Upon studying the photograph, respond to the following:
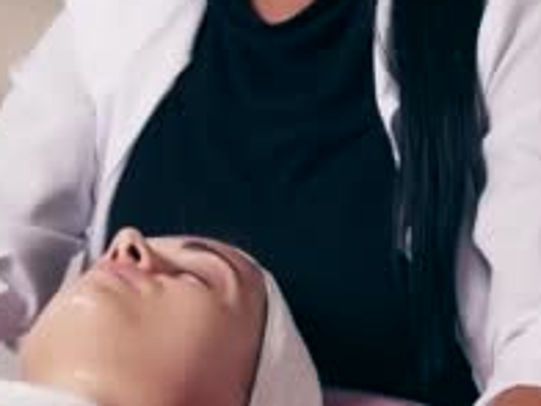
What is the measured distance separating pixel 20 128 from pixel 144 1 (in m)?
0.14

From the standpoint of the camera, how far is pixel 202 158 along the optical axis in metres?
1.67

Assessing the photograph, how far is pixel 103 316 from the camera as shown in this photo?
53.4 inches

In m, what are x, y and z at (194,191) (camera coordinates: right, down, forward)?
(-0.06, -0.01, 1.66)

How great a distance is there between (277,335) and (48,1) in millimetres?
1298

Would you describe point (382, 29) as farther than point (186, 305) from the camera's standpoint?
Yes

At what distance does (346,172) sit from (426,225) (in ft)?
0.25

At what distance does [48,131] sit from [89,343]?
1.33 ft

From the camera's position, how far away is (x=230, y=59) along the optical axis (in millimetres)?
1687

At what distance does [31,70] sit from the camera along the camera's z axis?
177 centimetres

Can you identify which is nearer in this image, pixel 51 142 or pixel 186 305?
pixel 186 305

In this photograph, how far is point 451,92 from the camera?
5.27 feet

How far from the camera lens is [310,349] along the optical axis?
1.63 m

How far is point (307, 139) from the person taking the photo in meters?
1.64

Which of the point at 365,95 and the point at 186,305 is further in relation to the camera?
the point at 365,95

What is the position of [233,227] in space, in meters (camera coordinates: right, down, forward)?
(-0.03, 0.02, 1.64)

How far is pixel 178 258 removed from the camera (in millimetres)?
1421

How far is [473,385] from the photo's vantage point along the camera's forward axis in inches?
65.1

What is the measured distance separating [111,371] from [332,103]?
1.23 ft

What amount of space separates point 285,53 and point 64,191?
21 centimetres

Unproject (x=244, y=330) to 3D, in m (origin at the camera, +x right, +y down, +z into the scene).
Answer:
(-0.02, 0.08, 1.40)
